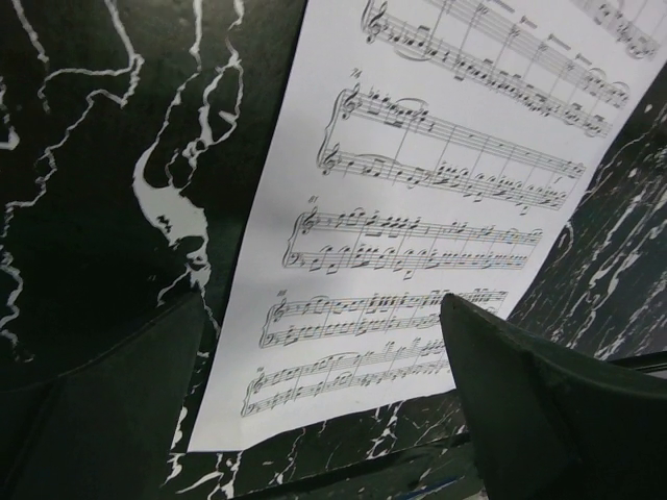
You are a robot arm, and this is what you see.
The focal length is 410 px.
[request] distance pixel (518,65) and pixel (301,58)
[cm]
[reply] about 9.9 centimeters
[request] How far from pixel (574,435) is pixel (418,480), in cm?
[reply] about 38.4 centimeters
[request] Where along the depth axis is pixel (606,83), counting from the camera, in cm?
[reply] about 20.2 centimeters
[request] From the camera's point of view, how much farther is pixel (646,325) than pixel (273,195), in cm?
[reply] about 36.3 centimeters
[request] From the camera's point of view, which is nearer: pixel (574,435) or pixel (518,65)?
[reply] pixel (574,435)
